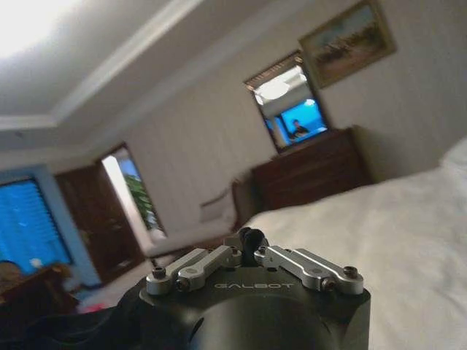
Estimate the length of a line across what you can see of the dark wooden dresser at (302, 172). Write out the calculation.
Actual size ≈ 109.8 cm
Opposite edges: (258, 187), (360, 153)
Size in the image = √((360 − 258)² + (187 − 153)²) = 108 px
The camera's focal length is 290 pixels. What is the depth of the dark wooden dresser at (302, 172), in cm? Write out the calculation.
Depth = focal length × actual size / size in the image = 290 × 109.8 / 108 = 294.8 cm
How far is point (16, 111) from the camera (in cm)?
327.7
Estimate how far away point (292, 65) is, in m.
3.196
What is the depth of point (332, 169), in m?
2.818
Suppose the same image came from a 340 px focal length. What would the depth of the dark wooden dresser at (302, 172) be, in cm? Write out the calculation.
Depth = focal length × actual size / size in the image = 340 × 109.8 / 108 = 345.7 cm
